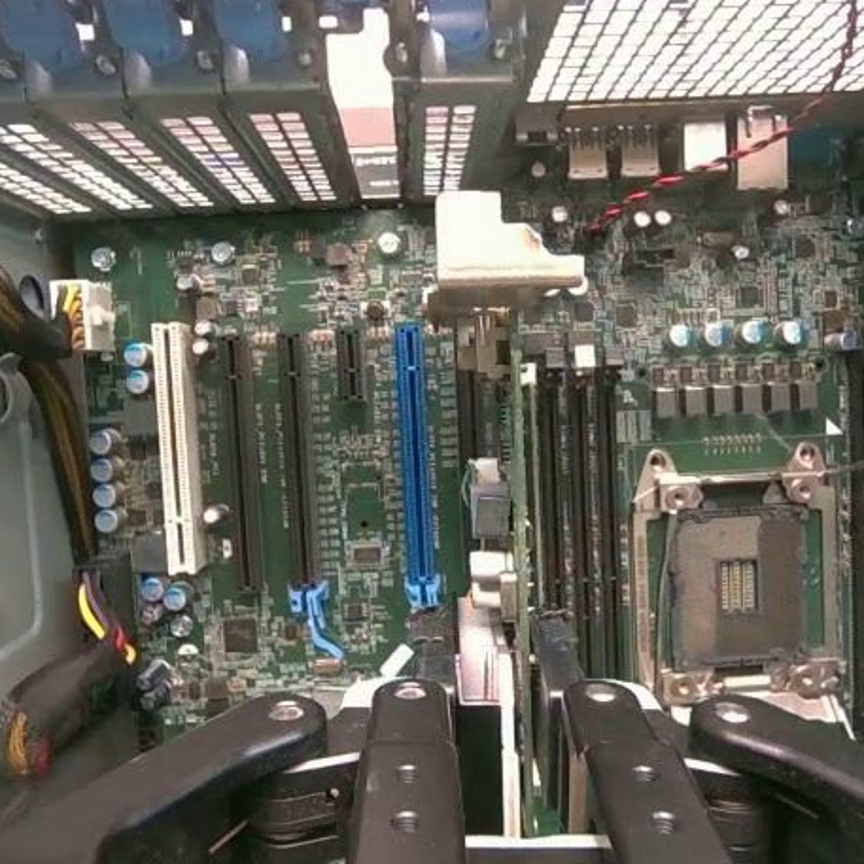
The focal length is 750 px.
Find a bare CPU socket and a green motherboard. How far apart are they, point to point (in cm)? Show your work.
Bare CPU socket: at (738, 570), depth: about 27.3 cm
Green motherboard: at (320, 522), depth: about 26.7 cm
Offset in the image plane: about 15.3 cm
Depth offset = 27.3 - 26.7 = 0.6 cm
Distance = sqrt(offset in the image plane^2 + depth offset^2) = sqrt(15.3^2 + 0.6^2) = 15.3 cm
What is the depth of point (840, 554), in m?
0.275
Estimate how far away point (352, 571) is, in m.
0.268
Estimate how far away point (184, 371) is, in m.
0.252
